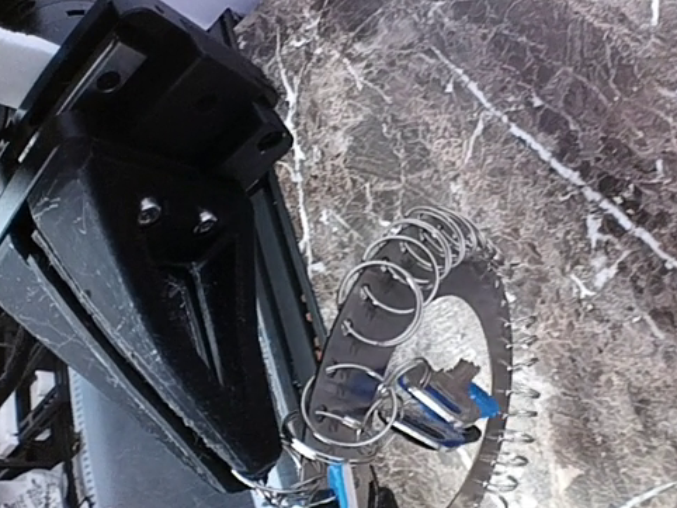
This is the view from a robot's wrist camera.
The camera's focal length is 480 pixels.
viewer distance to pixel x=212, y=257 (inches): 5.1
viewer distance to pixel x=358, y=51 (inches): 16.0
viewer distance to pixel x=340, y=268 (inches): 14.4
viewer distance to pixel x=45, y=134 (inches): 3.5
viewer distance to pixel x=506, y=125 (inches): 11.9
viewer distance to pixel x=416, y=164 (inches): 13.5
